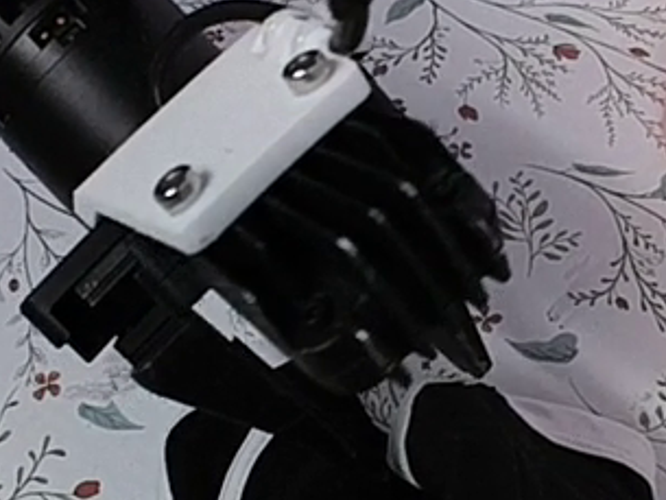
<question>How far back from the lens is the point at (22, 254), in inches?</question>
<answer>13.7 inches</answer>
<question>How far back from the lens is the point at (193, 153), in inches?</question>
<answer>4.3 inches</answer>
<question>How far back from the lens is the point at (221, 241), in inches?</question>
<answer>3.8 inches</answer>
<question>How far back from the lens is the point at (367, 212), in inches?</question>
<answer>3.5 inches</answer>
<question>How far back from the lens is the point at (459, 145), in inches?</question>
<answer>13.8 inches</answer>
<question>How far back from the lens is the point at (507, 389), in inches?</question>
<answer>10.7 inches</answer>
